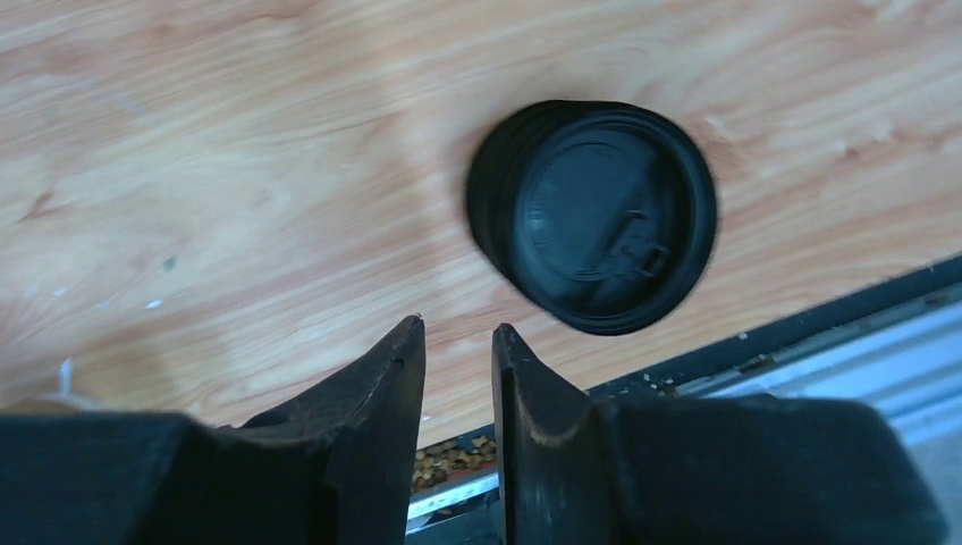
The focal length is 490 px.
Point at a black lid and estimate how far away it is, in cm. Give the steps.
Position in the image: (592, 212)
Opposite edges: (490, 135), (698, 277)
Size in the image = sqrt((698 - 490)^2 + (277 - 135)^2) = 252 px
True size ≈ 11.3 cm
Distance = focal length * true size / size in the image = 490 * 11.3 / 252 = 22.0 cm
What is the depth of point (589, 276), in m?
0.212
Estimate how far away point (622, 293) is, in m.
0.217
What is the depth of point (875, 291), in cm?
31.1
